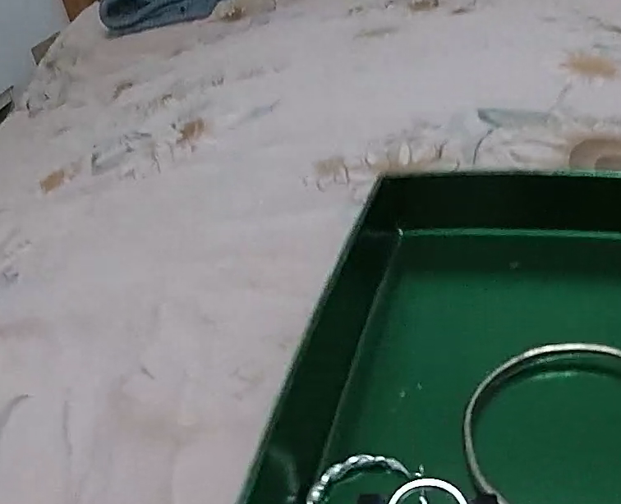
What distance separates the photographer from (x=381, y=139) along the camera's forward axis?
322mm

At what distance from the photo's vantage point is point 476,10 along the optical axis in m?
0.63

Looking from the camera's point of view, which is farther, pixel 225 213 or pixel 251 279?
pixel 225 213

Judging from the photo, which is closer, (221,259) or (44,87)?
(221,259)

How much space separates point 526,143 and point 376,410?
7.50 inches

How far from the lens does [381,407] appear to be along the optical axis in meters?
0.16

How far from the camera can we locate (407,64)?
459mm

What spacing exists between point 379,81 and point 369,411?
1.106 ft

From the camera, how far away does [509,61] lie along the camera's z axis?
0.41 m

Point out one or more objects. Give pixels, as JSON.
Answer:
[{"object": "small silver ring", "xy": [428, 486]}, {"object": "twisted silver hoop", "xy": [345, 469]}, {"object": "silver bangle", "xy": [572, 439]}]

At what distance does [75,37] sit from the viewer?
4.105 ft

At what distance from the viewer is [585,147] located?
254 millimetres

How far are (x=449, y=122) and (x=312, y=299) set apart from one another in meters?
0.17

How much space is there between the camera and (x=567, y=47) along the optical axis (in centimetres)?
42.4

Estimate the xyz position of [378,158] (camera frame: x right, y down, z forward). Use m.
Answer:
(0.038, -0.056, 0.299)

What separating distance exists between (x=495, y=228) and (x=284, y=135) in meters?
0.20

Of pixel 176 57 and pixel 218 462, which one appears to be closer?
pixel 218 462

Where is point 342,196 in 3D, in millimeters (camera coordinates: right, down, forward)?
(17, -30, 272)
